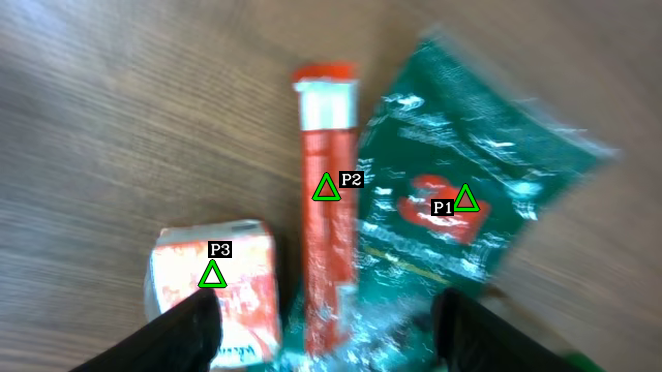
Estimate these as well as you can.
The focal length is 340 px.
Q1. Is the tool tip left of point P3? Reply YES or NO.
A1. NO

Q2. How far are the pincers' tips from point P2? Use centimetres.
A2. 7.7

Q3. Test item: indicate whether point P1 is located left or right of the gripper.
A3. right

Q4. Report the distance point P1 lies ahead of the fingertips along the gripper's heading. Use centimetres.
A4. 10.2

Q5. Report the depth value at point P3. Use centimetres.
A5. 15.6

